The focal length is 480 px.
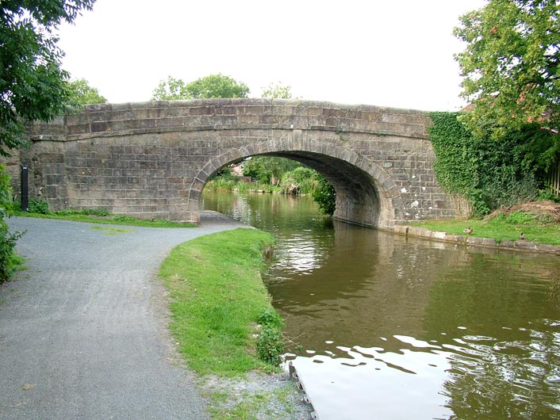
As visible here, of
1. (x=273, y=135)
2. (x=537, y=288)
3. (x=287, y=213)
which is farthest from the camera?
(x=287, y=213)

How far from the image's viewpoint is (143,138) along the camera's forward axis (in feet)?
48.8

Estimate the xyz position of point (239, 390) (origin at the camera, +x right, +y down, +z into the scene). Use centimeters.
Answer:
(-32, 144, 384)

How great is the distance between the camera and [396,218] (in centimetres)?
1708

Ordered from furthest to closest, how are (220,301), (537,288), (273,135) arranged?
1. (273,135)
2. (537,288)
3. (220,301)

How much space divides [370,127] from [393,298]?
9.39 meters

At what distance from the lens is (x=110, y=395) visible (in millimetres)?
3578

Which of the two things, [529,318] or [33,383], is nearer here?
[33,383]

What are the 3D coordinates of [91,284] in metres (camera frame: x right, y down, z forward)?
(-2.55, 1.02, 6.51)

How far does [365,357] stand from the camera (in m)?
5.55

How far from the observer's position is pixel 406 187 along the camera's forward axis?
17156mm

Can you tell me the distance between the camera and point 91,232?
441 inches

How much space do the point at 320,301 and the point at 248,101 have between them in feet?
30.3

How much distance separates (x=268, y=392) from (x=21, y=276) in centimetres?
450

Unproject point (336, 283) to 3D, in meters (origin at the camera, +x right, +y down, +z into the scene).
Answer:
(1.08, 1.40, 9.19)

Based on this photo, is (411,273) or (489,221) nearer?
(411,273)

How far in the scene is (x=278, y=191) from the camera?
5444cm

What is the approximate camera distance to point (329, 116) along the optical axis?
52.5 feet

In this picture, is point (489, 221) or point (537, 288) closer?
point (537, 288)

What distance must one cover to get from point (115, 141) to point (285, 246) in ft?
20.0

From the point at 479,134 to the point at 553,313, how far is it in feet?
30.4

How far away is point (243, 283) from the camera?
24.4ft

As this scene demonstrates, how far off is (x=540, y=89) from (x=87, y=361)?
14340 mm
